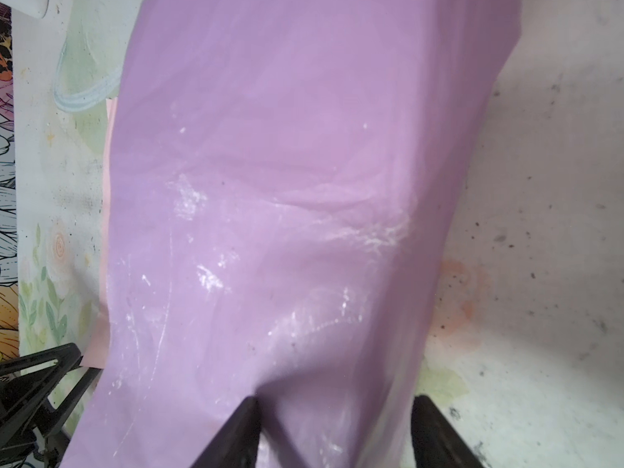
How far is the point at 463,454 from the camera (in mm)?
60

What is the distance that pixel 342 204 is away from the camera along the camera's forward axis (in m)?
0.066

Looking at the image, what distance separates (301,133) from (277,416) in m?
0.076

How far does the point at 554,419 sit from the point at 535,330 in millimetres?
34

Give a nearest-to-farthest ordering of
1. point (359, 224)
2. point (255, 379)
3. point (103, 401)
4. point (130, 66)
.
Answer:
point (359, 224), point (255, 379), point (130, 66), point (103, 401)

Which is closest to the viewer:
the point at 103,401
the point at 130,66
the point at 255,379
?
the point at 255,379

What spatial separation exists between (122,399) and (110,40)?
0.323 metres

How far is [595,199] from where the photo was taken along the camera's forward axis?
9.7 centimetres

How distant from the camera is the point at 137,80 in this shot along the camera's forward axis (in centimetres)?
11.8

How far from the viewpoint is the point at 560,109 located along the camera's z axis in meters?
0.104

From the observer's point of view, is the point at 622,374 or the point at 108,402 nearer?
the point at 622,374

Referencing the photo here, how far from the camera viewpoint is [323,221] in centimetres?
7.0

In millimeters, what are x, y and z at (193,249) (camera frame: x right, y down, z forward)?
(-41, 6, 102)

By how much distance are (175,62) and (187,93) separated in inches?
0.55

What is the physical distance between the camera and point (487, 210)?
117 mm

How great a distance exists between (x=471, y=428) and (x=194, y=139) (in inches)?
6.32

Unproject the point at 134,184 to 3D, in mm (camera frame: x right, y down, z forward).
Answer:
(-69, -18, 119)

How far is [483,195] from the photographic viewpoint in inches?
4.65

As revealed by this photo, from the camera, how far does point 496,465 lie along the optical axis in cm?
11.2

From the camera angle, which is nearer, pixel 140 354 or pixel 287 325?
pixel 287 325

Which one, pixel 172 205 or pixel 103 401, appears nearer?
pixel 172 205

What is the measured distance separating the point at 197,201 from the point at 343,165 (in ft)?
0.184

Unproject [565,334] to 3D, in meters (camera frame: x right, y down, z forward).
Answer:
(0.102, 0.037, 0.100)
